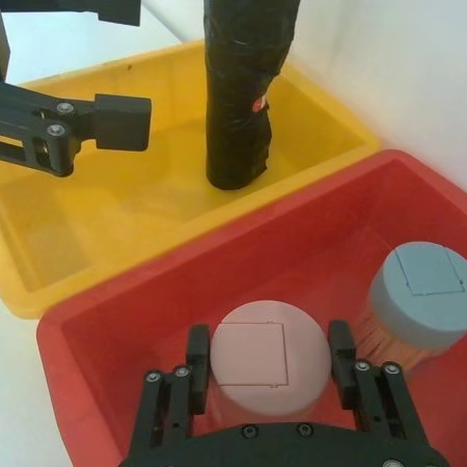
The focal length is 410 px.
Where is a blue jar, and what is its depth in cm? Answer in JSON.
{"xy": [432, 297], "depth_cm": 17.9}
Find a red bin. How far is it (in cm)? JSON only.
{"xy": [209, 243], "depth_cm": 20.8}
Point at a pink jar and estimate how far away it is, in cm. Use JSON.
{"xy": [266, 374], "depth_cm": 15.5}
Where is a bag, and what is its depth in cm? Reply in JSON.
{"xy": [240, 94], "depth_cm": 23.3}
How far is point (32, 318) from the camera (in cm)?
18.5
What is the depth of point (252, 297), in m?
0.262
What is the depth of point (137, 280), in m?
0.194
